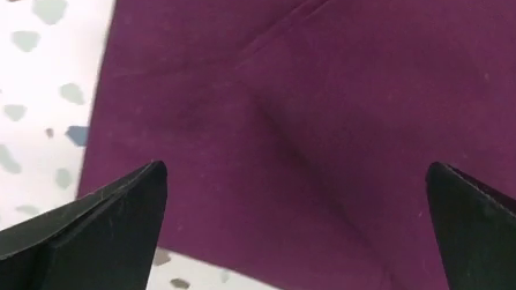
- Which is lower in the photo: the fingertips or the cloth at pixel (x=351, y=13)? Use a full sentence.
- The fingertips are lower in the photo.
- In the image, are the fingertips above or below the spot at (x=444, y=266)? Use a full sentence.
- In the image, the fingertips are above the spot at (x=444, y=266).
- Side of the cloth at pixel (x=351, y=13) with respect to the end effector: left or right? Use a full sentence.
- The cloth at pixel (x=351, y=13) lies to the gripper's right.
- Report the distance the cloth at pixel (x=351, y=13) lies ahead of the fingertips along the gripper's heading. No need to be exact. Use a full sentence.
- The gripper's remaining advance to be level with the cloth at pixel (x=351, y=13) is 0.06 m.
